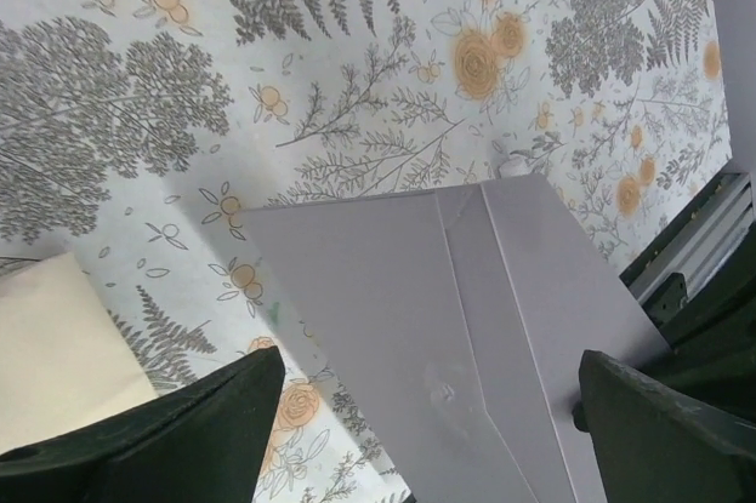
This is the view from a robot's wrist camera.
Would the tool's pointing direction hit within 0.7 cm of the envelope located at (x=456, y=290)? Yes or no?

no

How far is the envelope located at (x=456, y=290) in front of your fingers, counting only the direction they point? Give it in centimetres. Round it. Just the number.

4

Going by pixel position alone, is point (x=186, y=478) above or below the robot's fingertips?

below

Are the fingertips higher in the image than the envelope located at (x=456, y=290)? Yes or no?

no

